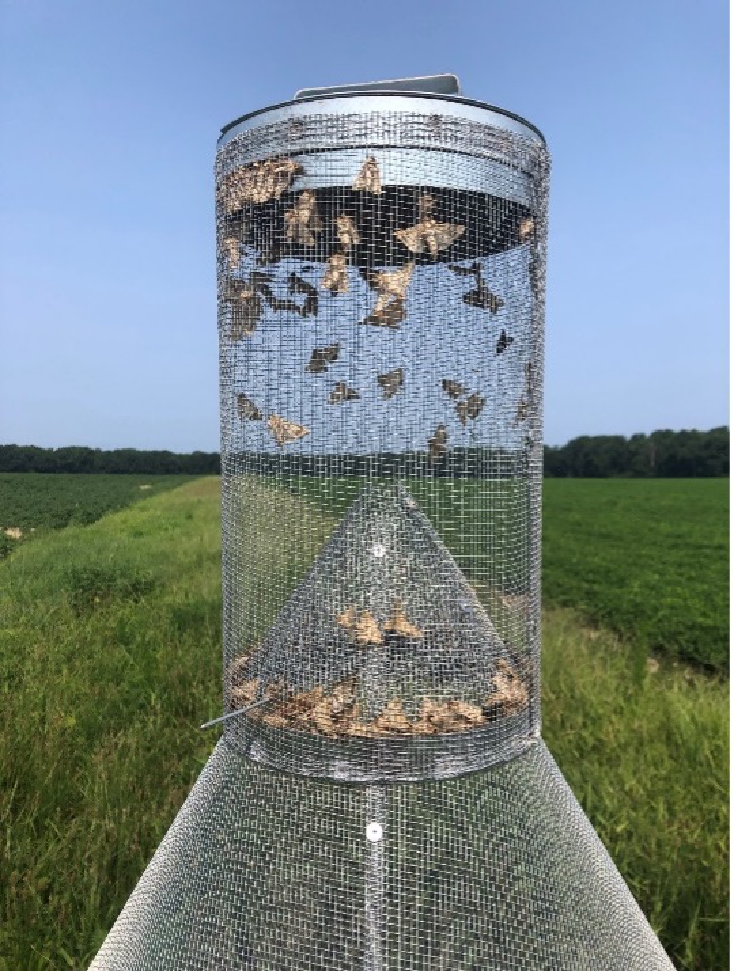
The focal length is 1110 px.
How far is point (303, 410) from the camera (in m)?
0.63
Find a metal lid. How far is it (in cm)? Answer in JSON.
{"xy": [375, 99], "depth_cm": 60.1}
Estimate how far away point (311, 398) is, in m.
0.62
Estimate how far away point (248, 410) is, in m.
0.65
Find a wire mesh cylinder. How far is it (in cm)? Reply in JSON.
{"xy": [379, 432], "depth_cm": 61.7}
